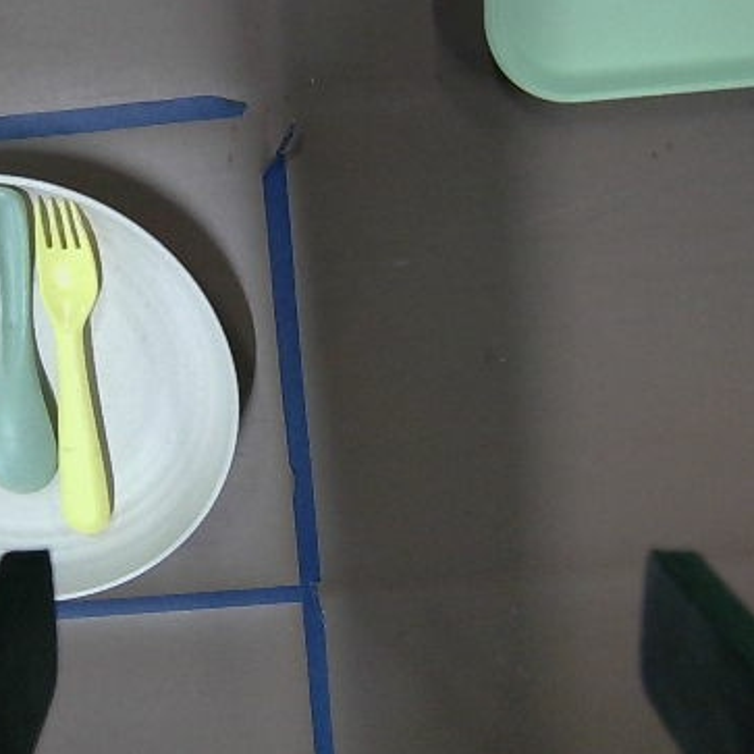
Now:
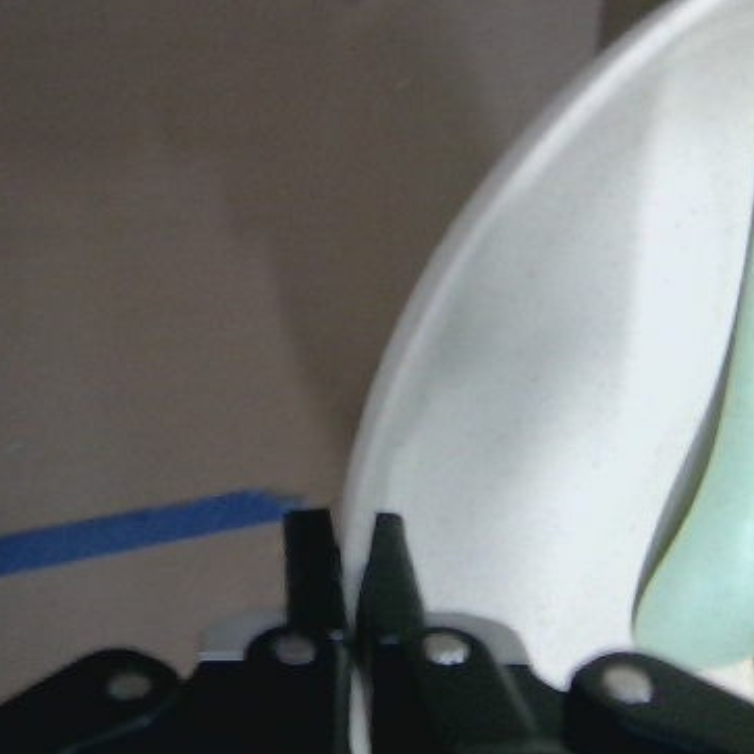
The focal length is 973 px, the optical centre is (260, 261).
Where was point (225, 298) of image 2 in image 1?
out of view
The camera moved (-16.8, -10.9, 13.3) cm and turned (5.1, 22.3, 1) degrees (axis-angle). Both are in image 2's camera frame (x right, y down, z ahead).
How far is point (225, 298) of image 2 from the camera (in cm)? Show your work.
Same point in image 1: out of view, so can't triangulate
Depth ≈ 23.1 cm
